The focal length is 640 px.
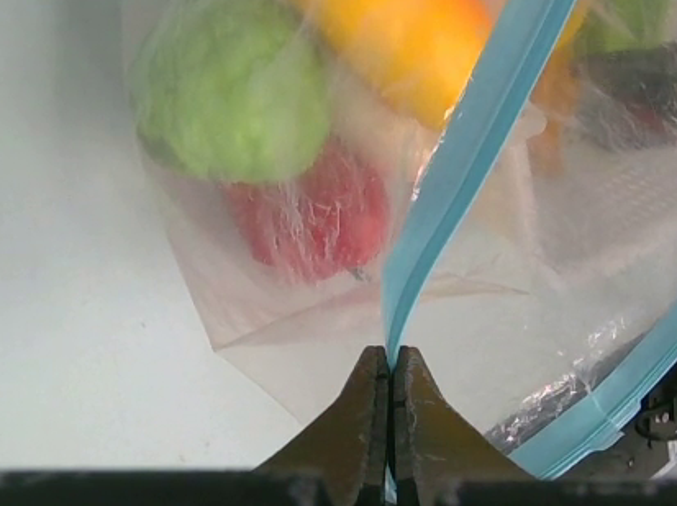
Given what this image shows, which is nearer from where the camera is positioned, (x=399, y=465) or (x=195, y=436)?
(x=399, y=465)

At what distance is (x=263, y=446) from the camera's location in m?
0.363

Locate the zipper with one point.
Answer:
[502,100]

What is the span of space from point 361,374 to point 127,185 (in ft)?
0.714

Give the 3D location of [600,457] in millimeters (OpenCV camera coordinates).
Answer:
(239, 187, 555)

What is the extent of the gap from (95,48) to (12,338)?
13.2 centimetres

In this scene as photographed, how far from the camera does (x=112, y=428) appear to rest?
1.038 feet

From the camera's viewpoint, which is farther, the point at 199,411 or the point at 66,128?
the point at 199,411

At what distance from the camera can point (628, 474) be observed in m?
0.578

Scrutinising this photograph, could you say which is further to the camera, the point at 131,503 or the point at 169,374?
the point at 169,374

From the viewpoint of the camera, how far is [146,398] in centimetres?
32.4

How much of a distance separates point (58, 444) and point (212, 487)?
12.09 inches

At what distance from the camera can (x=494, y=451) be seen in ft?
0.275

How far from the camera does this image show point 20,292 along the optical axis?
11.39 inches

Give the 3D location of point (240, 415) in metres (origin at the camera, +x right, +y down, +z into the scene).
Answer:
(-0.054, 0.089, 0.353)

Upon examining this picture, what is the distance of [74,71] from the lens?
0.292 metres

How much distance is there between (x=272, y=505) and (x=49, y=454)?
31.1cm

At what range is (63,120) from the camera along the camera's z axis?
0.291m
